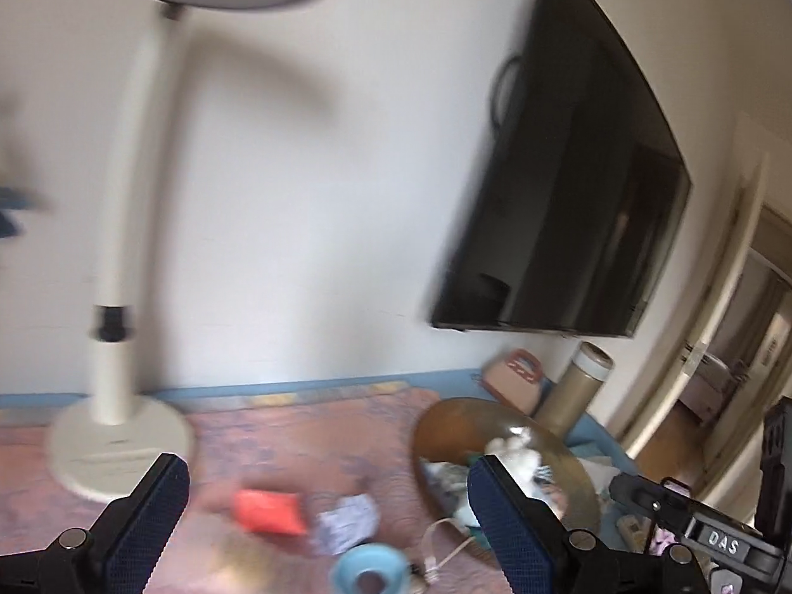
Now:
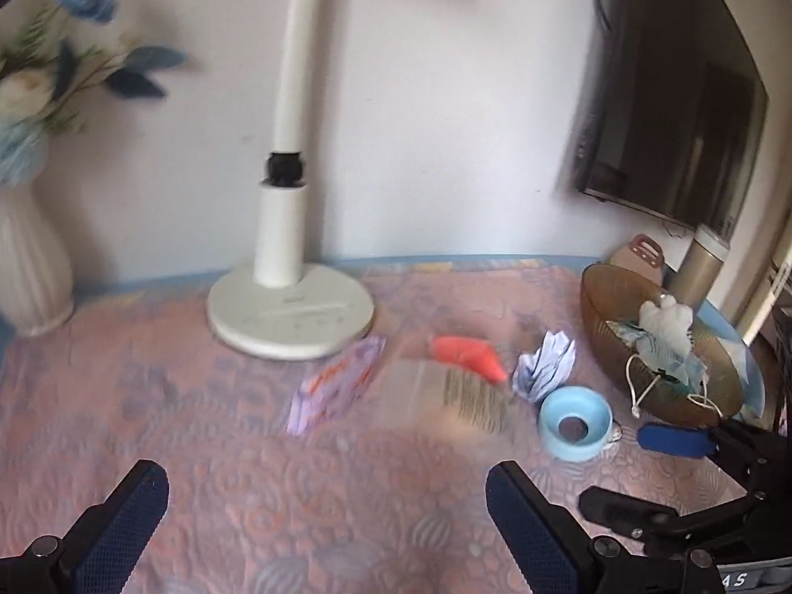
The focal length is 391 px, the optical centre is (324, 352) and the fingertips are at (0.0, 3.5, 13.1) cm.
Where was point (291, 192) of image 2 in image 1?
[118, 345]
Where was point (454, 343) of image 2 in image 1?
[255, 498]
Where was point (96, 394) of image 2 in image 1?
out of view
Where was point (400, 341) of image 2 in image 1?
[207, 491]
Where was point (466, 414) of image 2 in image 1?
[241, 576]
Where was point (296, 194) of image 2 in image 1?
[124, 346]
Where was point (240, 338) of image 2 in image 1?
[66, 477]
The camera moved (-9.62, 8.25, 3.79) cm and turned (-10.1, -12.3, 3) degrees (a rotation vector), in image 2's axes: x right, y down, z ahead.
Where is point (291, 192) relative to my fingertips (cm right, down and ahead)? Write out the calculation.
In image 1: (118, 345)
Lens distortion: too large to triangulate
Estimated depth ≈ 32.4 cm
Right of the camera ≈ -2.9 cm
Down from the camera ≈ -14.1 cm
From the fingertips = (right, down, depth) − fingertips = (-2.9, -14.1, 32.4) − (0.0, 3.5, 13.1) = (-2.9, -17.6, 19.3) cm
Between the fingers? no
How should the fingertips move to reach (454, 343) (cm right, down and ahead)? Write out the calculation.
In image 1: (255, 498)
Lens distortion: too large to triangulate
Estimated depth ≈ 33.0 cm
Right of the camera ≈ 11.5 cm
Down from the camera ≈ -0.7 cm
From the fingertips = (right, down, depth) − fingertips = (11.5, -0.7, 33.0) − (0.0, 3.5, 13.1) = (11.5, -4.2, 19.9) cm
Between the fingers? no
